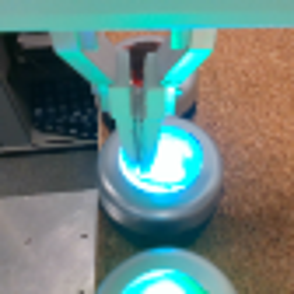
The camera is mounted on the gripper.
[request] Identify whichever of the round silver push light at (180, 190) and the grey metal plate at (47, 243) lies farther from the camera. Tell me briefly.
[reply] Looks like the grey metal plate.
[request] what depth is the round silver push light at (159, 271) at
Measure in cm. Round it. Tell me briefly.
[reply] The camera is 15 cm from the round silver push light at (159, 271).
